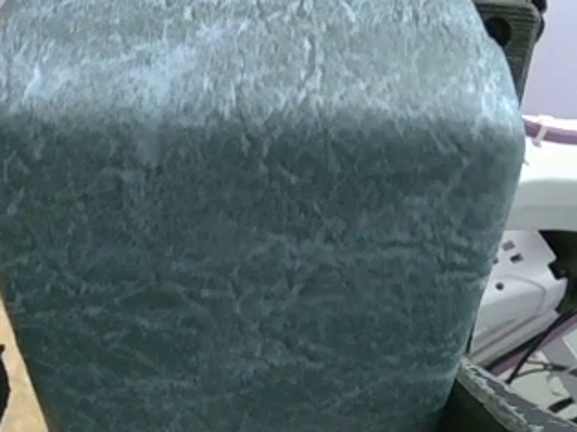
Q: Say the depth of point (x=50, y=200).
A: Roughly 3.5 inches from the viewpoint.
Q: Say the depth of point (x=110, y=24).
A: Roughly 3.6 inches from the viewpoint.
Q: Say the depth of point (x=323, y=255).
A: Roughly 3.8 inches from the viewpoint.
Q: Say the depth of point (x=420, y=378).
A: Roughly 4.5 inches from the viewpoint.
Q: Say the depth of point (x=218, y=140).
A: Roughly 3.3 inches from the viewpoint.
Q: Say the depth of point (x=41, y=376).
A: Roughly 4.5 inches from the viewpoint.
